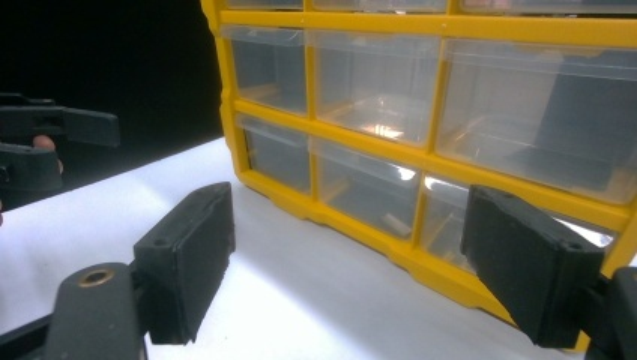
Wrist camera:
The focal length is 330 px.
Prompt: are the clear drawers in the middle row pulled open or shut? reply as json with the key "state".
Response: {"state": "shut"}

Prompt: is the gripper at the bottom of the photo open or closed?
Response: open

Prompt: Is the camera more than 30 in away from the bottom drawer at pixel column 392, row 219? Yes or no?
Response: No

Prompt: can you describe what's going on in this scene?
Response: a yellow-framed storage unit with clear plastic drawers stands on a white surface against a dark background. two black gripper jaws reach in from the bottom of the view, with a gap between them. at the left edge there's another black gripper-like part with a bit of a person's fingers showing behind it.

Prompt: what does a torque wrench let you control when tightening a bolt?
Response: how much twisting force you apply

